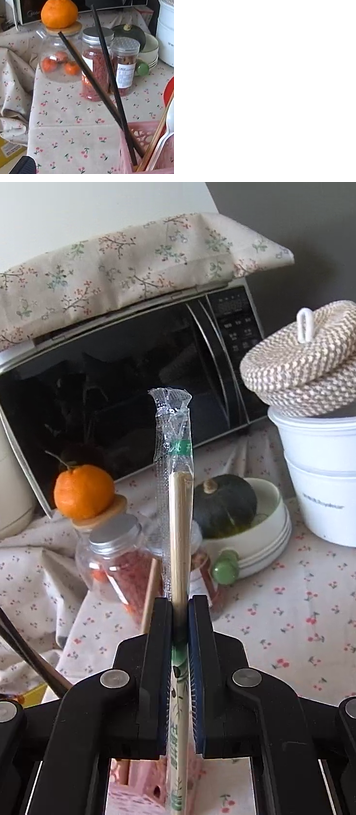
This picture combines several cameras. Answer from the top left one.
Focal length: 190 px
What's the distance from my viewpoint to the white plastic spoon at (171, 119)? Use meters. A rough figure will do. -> The depth is 0.20 m.
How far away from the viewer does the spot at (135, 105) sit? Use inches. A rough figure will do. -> I'd say 16 in.
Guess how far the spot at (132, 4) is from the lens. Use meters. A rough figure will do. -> Its depth is about 0.62 m.
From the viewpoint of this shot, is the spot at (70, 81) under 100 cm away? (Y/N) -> Y
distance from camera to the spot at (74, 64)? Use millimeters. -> Roughly 470 mm from the viewpoint.
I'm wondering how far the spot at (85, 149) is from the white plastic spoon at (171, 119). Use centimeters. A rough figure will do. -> That's roughly 17 cm.
